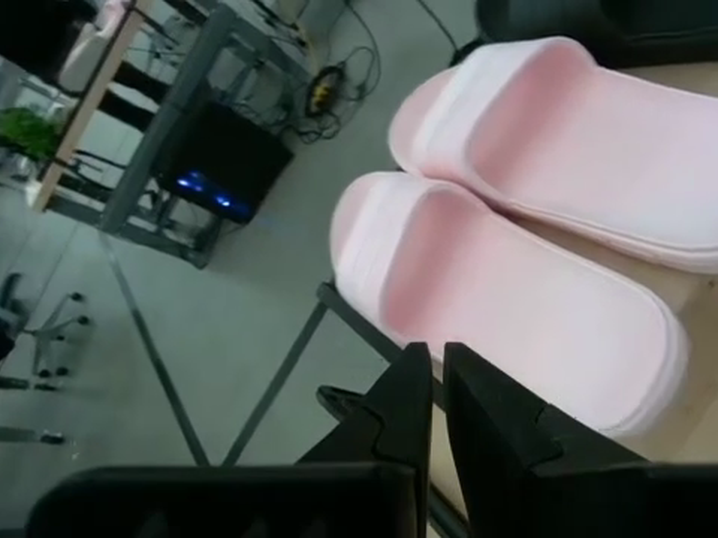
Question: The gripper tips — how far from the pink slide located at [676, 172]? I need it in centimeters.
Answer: 17.6 centimetres

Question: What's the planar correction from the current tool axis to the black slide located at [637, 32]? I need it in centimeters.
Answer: right by 12.4 centimetres, up by 9.0 centimetres

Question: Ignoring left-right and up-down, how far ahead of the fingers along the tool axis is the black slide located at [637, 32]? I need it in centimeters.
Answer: 19.1 centimetres

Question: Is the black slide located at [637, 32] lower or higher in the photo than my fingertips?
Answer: higher

